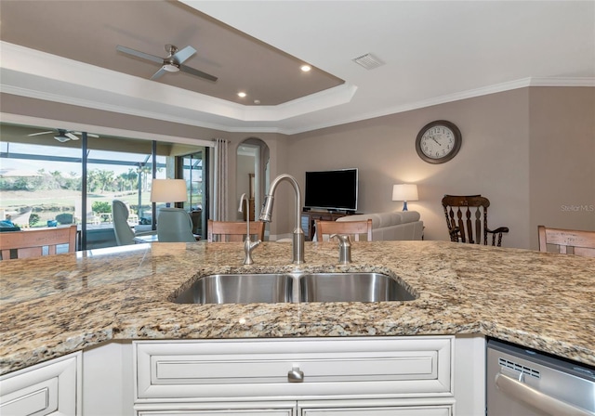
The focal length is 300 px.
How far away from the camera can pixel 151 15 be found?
2.77 meters

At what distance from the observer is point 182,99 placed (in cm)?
487

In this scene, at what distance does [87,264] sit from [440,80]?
4.01 metres

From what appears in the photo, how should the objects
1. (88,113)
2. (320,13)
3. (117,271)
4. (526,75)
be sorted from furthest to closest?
(88,113), (526,75), (320,13), (117,271)

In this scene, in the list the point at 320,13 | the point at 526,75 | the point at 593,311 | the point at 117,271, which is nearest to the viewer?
the point at 593,311

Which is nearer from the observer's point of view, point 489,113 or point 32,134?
point 489,113

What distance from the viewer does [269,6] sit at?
2.21 metres

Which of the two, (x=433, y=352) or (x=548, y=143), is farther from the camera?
(x=548, y=143)

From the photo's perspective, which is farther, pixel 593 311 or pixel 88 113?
pixel 88 113

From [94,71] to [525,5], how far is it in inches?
186

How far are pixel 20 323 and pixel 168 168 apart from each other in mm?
5961

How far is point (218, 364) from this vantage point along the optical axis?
2.21ft

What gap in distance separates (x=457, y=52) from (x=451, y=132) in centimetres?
149

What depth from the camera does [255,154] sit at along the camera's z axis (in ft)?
25.7

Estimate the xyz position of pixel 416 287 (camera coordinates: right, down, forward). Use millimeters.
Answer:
(366, 245, 927)

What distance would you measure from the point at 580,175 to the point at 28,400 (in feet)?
16.3

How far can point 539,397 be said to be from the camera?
59 cm

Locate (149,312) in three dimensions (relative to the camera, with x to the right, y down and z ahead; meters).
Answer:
(-0.36, 0.25, 0.73)

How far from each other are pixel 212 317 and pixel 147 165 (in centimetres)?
588

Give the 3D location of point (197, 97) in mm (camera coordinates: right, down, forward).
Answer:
(-1674, -1845, 5031)

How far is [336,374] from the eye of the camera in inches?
27.2

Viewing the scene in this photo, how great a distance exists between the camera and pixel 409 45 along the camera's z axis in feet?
9.23

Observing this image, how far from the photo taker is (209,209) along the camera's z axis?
6.11m
